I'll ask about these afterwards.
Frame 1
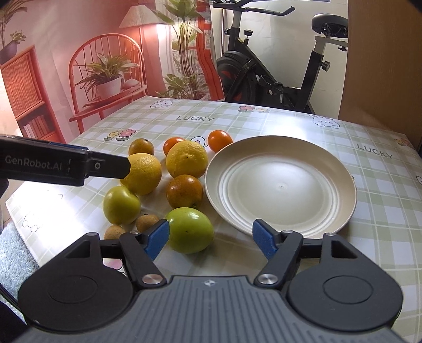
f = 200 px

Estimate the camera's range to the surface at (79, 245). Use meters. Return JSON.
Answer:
{"value_m": 0.069}
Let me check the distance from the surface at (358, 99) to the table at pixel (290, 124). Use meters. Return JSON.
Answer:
{"value_m": 0.319}
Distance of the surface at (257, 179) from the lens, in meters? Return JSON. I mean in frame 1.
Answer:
{"value_m": 0.262}
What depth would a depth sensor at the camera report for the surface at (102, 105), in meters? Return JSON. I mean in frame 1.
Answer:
{"value_m": 0.838}
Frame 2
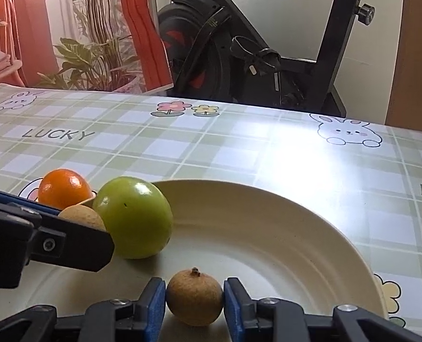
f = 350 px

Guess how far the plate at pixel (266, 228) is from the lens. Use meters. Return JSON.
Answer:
{"value_m": 0.205}
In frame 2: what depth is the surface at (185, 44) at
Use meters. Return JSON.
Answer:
{"value_m": 1.211}
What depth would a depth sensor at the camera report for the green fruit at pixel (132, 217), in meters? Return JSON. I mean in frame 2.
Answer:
{"value_m": 0.181}
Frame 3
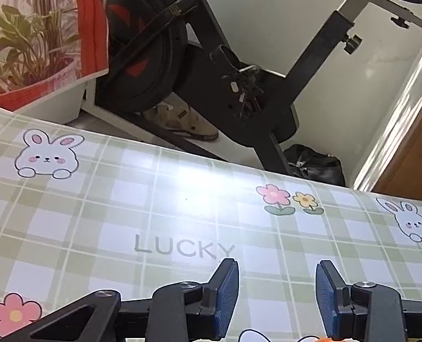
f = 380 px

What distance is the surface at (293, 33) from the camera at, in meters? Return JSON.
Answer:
{"value_m": 1.208}
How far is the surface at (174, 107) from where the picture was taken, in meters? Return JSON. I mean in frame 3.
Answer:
{"value_m": 1.303}
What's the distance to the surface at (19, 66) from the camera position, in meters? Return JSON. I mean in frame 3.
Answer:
{"value_m": 0.837}
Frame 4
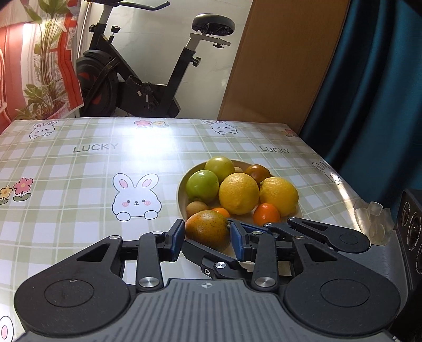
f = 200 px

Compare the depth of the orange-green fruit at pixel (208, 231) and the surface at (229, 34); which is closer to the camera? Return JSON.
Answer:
{"value": "orange-green fruit at pixel (208, 231)"}
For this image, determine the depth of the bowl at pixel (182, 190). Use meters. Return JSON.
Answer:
{"value_m": 0.272}
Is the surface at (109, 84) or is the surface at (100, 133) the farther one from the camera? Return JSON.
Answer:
{"value": "surface at (109, 84)"}
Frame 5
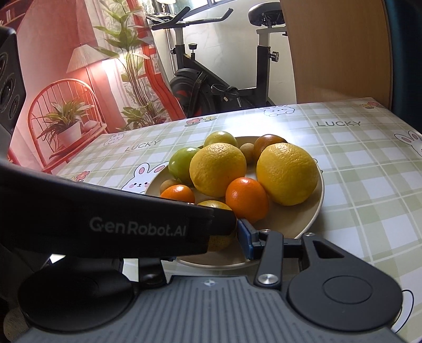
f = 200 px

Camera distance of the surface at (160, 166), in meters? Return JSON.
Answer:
{"value_m": 0.323}
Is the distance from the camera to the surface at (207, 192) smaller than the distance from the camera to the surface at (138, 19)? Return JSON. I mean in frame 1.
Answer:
{"value": true}
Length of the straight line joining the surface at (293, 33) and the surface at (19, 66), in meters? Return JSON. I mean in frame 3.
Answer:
{"value_m": 0.870}
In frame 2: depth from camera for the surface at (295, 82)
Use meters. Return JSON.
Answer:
{"value_m": 1.012}
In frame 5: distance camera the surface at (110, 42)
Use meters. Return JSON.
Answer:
{"value_m": 0.809}
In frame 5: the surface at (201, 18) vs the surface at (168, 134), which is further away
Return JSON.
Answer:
{"value": "surface at (201, 18)"}
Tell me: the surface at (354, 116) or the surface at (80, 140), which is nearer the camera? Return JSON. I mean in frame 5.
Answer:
{"value": "surface at (354, 116)"}
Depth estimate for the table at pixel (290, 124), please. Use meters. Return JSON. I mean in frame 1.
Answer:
{"value_m": 0.396}
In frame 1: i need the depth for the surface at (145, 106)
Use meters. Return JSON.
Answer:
{"value_m": 0.568}
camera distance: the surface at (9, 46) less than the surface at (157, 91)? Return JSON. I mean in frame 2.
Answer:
{"value": true}
